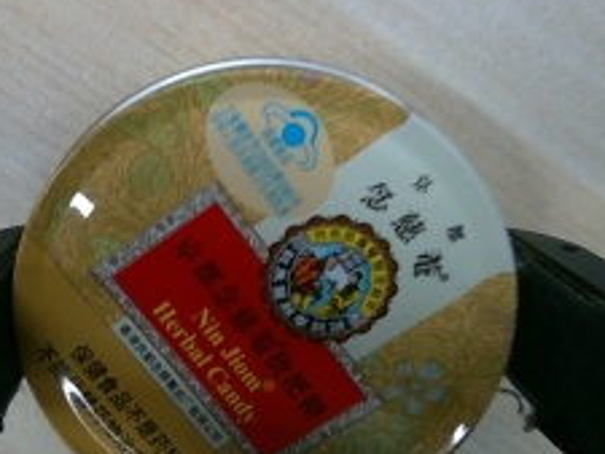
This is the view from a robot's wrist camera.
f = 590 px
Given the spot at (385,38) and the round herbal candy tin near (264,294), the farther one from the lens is the spot at (385,38).
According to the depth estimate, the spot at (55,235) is seven centimetres from the camera.
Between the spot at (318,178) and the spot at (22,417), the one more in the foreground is the spot at (318,178).
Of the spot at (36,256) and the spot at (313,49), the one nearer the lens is the spot at (36,256).
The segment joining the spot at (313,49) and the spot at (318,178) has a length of four centimetres.
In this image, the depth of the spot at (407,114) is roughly seven centimetres.
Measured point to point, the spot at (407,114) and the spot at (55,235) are four centimetres apart.
